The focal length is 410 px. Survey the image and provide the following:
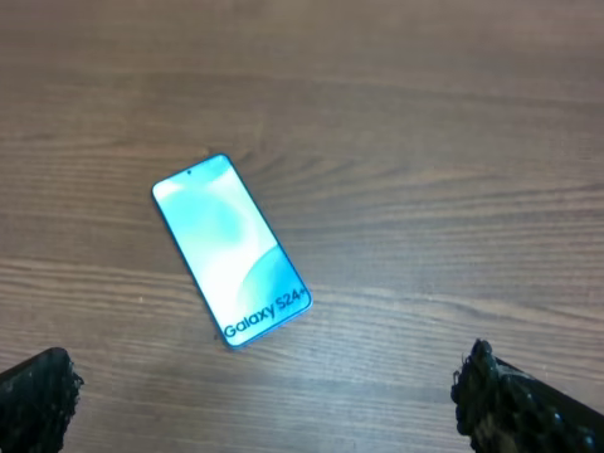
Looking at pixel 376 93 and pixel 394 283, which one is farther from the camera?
pixel 376 93

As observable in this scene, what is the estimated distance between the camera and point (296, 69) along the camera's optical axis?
419 mm

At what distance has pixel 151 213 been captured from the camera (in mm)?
346

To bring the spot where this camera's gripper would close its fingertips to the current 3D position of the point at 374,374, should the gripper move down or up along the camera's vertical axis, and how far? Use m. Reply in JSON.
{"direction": "down", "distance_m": 0.078}

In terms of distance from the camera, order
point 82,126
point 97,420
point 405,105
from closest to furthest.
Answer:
1. point 97,420
2. point 82,126
3. point 405,105

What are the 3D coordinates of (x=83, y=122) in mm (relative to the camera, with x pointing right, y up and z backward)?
(-208, 99, -375)

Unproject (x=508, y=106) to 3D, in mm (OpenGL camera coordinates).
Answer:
(206, 120, -421)

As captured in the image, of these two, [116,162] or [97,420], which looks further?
[116,162]

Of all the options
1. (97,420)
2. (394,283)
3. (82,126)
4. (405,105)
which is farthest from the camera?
(405,105)

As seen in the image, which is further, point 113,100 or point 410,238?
point 113,100

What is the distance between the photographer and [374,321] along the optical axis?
0.328 metres

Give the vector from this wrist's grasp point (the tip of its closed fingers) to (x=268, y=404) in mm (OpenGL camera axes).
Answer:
(-17, -97, -203)

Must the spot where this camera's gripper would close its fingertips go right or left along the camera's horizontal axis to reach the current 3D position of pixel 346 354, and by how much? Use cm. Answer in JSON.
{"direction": "right", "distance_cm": 4.1}

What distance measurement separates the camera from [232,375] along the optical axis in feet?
0.993

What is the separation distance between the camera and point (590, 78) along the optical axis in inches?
17.49

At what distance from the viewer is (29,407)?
0.075 metres

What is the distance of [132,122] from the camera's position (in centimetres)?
37.9

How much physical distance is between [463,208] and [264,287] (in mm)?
192

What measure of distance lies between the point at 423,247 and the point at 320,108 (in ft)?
0.540

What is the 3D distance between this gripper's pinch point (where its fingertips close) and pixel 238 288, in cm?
22.8

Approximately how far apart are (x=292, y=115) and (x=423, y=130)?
12.7cm

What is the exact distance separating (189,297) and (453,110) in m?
0.309

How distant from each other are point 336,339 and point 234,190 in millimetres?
149

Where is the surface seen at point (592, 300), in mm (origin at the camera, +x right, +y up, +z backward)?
(238, -61, -351)

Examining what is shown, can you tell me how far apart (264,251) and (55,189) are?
0.195 meters

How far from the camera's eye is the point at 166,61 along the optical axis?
411 millimetres

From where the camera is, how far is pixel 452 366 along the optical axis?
1.048 feet
